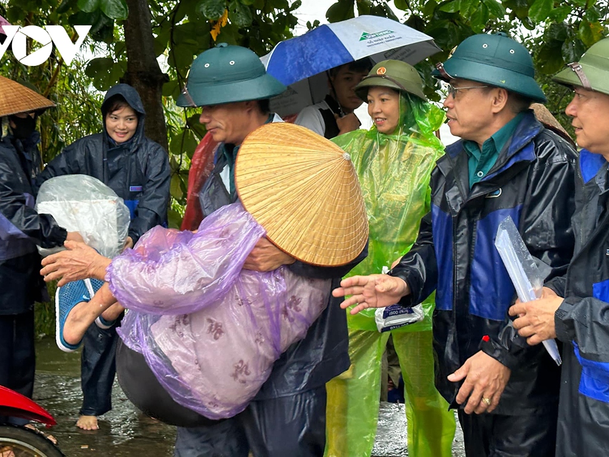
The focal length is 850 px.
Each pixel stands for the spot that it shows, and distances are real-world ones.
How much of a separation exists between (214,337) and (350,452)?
1653 millimetres

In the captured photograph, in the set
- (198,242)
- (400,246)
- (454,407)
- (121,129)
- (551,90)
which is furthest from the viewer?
(551,90)

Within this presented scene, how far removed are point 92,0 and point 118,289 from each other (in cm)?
173

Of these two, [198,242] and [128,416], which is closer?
[198,242]

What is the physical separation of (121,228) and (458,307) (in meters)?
1.75

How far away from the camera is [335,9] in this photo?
4995mm

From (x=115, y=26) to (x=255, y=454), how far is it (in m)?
4.38

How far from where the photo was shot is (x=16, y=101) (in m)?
4.00

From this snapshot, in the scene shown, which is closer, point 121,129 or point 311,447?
point 311,447

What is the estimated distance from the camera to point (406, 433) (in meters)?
4.49

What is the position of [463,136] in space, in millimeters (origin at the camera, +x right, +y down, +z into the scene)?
(519, -300, 2765)

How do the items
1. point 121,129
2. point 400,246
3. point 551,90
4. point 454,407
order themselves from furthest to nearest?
1. point 551,90
2. point 121,129
3. point 400,246
4. point 454,407

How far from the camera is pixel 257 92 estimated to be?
262 cm

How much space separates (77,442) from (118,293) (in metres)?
2.27

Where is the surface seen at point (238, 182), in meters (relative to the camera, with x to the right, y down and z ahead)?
(-0.18, -0.13, 2.32)

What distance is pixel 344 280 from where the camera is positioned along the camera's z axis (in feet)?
8.16

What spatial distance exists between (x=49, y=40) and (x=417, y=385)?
8.99 ft

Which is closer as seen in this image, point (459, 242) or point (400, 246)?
point (459, 242)

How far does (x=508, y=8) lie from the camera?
14.5 ft

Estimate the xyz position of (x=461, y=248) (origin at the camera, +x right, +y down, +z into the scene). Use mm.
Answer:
(506, 63, 2714)

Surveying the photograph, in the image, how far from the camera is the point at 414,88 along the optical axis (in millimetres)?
3687

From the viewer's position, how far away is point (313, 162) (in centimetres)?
237

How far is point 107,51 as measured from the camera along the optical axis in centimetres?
608
